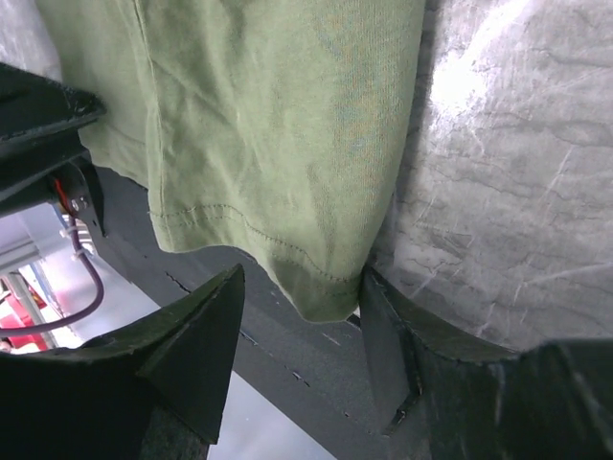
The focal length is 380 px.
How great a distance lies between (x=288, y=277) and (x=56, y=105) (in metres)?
0.16

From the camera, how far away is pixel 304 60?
110mm

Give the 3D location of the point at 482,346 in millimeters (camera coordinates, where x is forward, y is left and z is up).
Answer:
(72, -32, -23)

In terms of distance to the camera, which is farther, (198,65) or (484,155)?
(198,65)

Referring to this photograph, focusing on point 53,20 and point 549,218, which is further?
point 53,20

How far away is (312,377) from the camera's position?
0.675 ft

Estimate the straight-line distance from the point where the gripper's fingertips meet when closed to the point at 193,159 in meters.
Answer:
0.07

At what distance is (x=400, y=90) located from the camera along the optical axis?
100mm

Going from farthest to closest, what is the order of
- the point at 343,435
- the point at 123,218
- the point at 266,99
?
the point at 123,218
the point at 343,435
the point at 266,99

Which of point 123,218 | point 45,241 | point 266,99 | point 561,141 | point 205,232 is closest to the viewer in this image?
point 561,141

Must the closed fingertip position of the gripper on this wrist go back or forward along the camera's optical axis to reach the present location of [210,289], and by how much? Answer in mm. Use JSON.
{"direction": "back", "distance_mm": 34}

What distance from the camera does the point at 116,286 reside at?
1.288 ft

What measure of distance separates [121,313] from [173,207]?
322mm

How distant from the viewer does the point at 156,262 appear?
284 millimetres

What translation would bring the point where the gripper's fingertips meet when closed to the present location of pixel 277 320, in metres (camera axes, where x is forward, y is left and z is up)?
(0.057, 0.015, -0.032)

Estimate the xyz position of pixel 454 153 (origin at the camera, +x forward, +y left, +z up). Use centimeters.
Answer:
(10.6, -4.0, 2.1)

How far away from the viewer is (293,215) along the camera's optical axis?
139mm

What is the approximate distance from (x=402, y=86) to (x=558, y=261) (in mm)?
63

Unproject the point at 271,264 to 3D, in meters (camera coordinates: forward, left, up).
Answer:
(0.153, 0.017, -0.015)

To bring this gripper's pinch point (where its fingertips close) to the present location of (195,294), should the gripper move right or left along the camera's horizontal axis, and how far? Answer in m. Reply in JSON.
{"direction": "left", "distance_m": 0.030}

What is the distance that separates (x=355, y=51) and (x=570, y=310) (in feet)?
0.30

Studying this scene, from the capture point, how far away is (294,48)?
0.365ft

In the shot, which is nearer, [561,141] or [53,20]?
[561,141]

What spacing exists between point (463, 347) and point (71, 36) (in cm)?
24.9

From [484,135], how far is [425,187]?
2.4 centimetres

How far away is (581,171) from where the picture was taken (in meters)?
0.09

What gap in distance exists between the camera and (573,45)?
80mm
